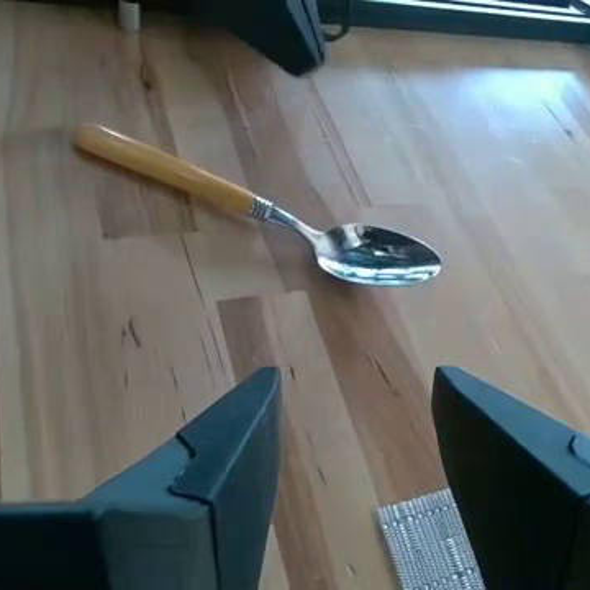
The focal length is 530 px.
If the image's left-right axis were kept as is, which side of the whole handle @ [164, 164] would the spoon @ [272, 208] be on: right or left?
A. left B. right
B
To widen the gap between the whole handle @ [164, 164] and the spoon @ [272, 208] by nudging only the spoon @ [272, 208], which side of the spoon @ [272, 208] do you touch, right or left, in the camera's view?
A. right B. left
B
